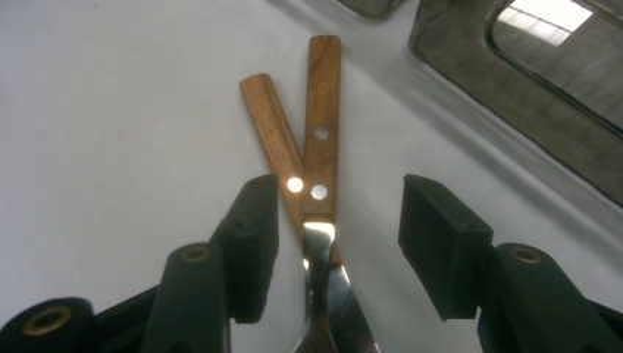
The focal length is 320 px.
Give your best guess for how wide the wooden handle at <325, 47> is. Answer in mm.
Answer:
13 millimetres.
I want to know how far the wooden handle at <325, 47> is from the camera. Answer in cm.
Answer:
16.2 centimetres.
